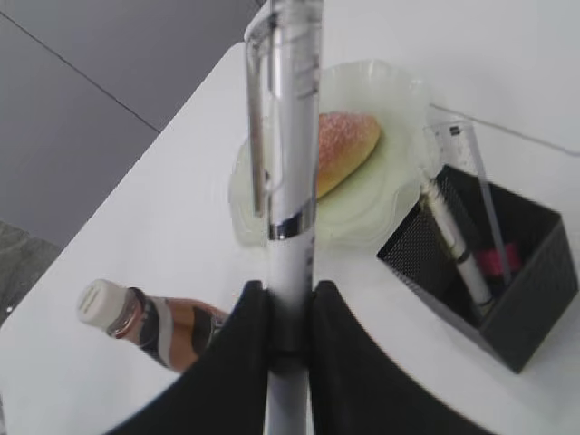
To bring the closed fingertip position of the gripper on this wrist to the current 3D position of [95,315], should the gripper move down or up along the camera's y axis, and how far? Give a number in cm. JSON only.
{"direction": "down", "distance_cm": 5.4}

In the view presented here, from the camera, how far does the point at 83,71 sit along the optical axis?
101.0cm

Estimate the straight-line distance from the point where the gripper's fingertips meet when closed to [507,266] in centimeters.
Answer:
21.2

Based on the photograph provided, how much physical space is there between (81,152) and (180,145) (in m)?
0.539

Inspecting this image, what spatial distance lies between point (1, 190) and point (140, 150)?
324mm

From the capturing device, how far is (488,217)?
29.4cm

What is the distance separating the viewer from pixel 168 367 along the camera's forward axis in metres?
0.359

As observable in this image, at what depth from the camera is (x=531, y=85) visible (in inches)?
15.64

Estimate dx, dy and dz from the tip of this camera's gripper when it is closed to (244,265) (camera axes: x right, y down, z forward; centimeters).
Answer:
(-5.1, 4.6, 36.4)

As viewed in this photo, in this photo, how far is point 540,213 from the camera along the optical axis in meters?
0.237

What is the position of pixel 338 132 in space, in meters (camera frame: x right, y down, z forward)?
(0.043, -0.063, 0.417)

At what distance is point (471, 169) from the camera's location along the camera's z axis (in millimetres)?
259

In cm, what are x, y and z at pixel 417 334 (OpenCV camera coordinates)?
(9.7, 10.5, 34.8)

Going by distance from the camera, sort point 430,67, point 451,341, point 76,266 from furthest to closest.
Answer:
point 76,266, point 430,67, point 451,341

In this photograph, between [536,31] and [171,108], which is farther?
[171,108]

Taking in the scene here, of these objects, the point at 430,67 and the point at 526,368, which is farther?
the point at 430,67

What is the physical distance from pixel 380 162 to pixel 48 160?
35.61 inches

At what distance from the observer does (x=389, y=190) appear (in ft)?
1.410

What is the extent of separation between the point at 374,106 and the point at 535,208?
0.815 feet

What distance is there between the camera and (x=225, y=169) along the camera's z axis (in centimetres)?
58.7

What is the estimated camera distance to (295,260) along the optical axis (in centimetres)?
10.4

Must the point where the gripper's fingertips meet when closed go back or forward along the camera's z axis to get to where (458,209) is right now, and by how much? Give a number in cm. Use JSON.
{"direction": "forward", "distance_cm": 17.9}

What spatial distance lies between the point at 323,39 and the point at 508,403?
0.479 m

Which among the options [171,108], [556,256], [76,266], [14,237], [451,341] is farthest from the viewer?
[14,237]

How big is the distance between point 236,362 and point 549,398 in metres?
0.285

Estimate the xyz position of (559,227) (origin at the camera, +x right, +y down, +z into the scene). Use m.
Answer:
(0.137, 0.014, 0.229)

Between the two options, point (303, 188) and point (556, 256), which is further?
point (556, 256)
